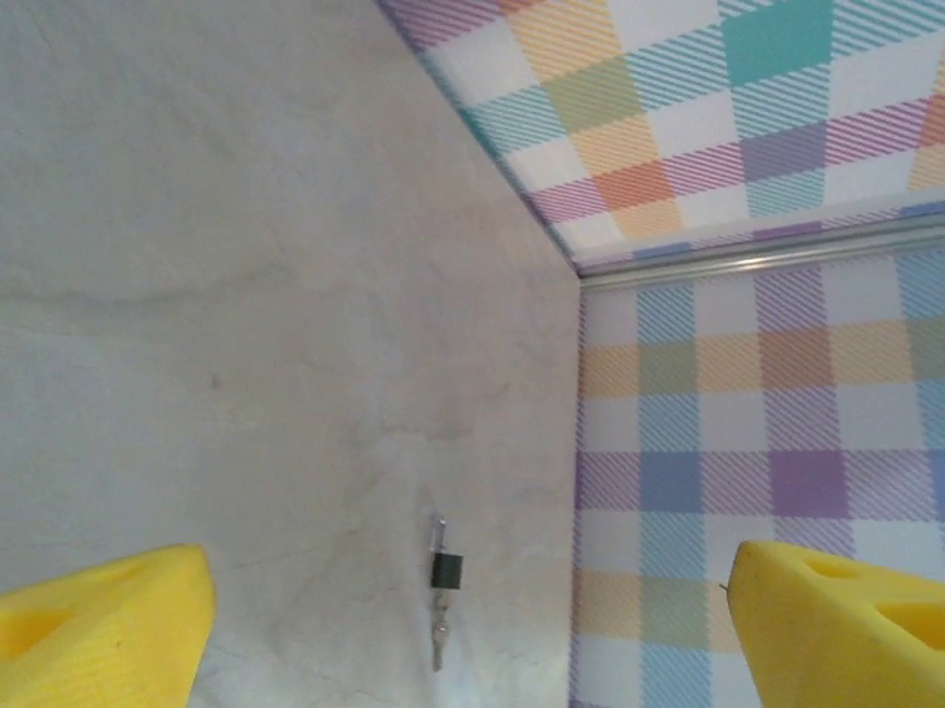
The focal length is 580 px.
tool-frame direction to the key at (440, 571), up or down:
Down.
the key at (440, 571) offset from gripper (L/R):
20 mm to the left.
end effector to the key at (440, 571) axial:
290 mm.
